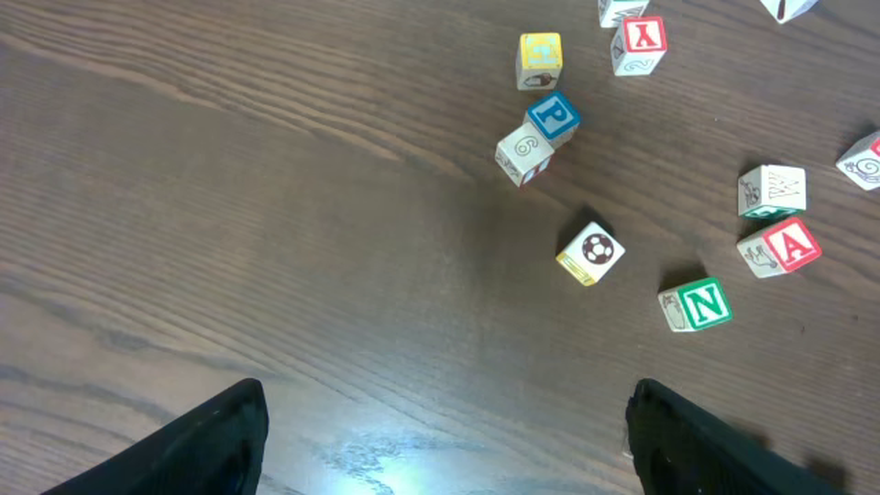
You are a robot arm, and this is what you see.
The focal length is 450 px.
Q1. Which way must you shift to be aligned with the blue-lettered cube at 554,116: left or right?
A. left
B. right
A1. B

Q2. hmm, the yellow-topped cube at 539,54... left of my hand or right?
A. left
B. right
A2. B

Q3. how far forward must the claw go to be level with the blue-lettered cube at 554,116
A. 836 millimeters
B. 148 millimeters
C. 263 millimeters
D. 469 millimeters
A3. C

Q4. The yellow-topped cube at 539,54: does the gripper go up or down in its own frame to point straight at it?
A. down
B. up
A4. B

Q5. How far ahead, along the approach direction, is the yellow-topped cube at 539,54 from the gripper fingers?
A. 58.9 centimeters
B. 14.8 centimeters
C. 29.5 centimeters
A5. C

